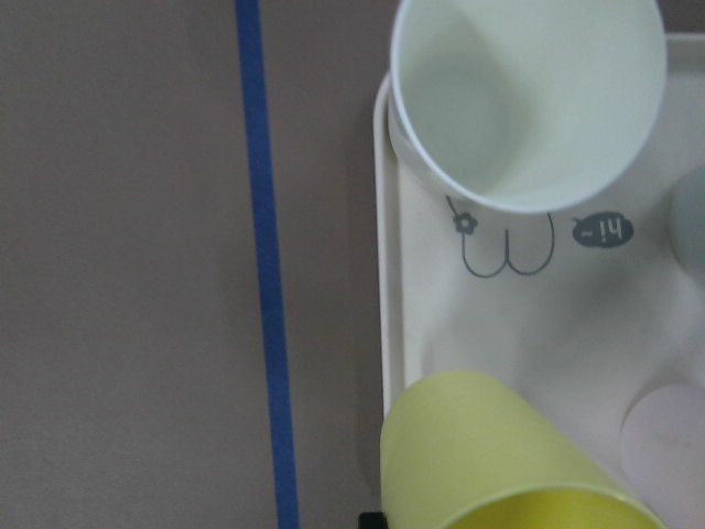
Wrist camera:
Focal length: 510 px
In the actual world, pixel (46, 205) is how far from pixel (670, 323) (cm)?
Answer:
It's about 28.0cm.
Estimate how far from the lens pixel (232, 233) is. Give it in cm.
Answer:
22.1cm from the camera.
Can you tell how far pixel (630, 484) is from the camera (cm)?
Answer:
I'd estimate 23.6cm.
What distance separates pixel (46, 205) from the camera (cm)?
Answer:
Around 21.4cm.
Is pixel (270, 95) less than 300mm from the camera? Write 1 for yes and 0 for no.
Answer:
1
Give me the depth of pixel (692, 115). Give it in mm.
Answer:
It's 227mm away.
